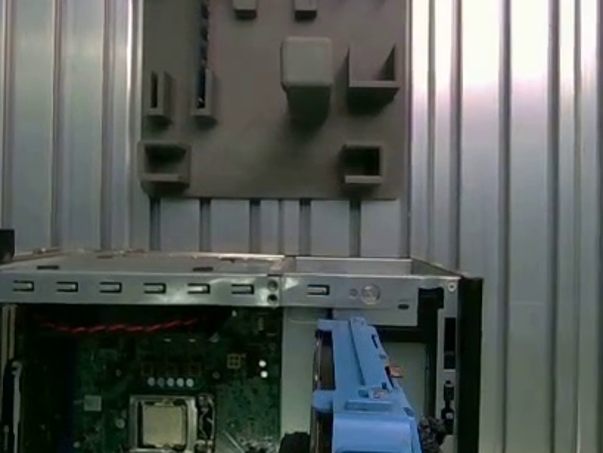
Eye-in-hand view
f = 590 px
Point (120, 179) — depth?
Options: 66 cm | 47 cm
47 cm
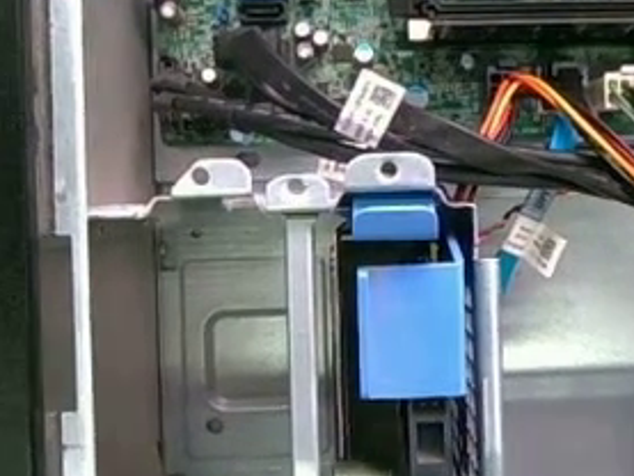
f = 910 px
Point (236, 172) — depth?
Options: 18 cm | 13 cm
18 cm
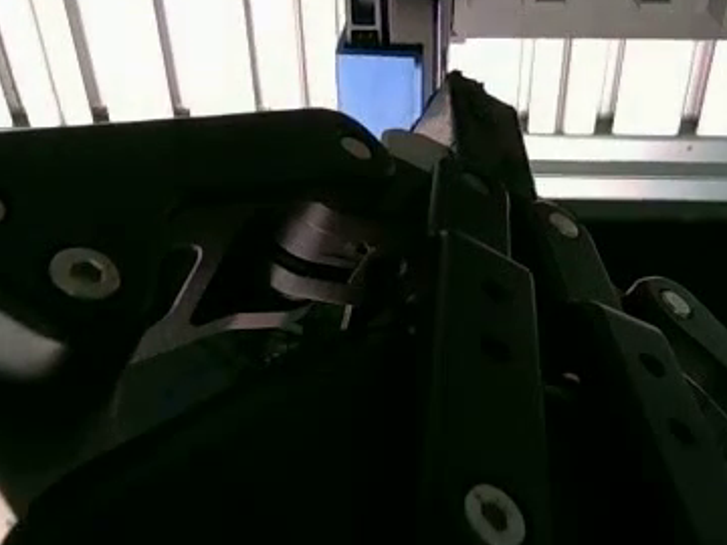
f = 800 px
Point (324, 267) — depth?
Options: 12 cm | 3 cm | 1 cm | 6 cm
12 cm
